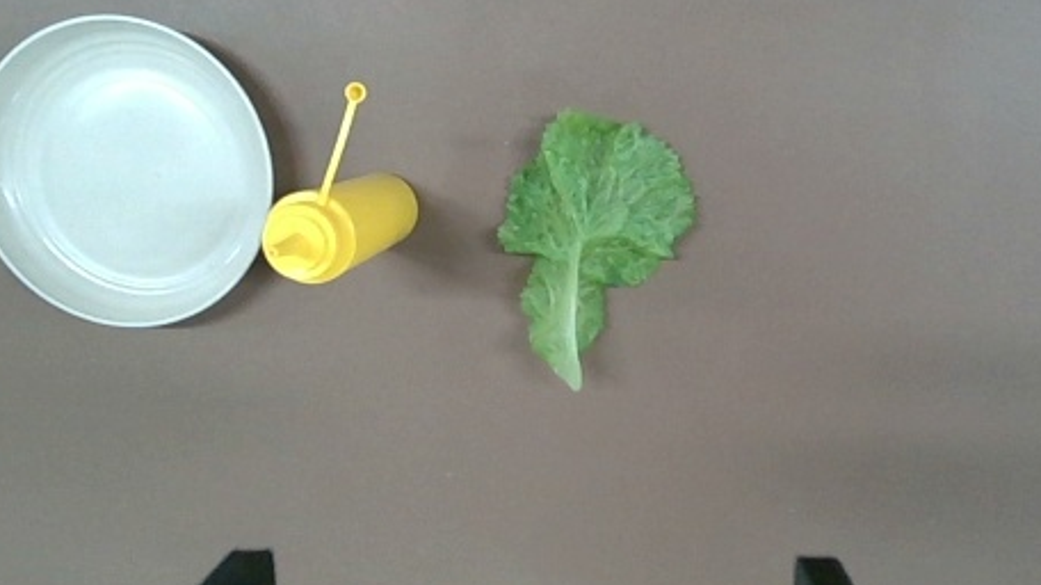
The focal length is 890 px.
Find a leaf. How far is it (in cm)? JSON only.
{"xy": [603, 206], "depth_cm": 56.0}
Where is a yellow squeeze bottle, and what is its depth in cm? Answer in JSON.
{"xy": [329, 229], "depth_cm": 43.5}
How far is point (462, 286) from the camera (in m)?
0.59
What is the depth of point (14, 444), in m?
0.62
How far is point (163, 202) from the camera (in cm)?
58.2
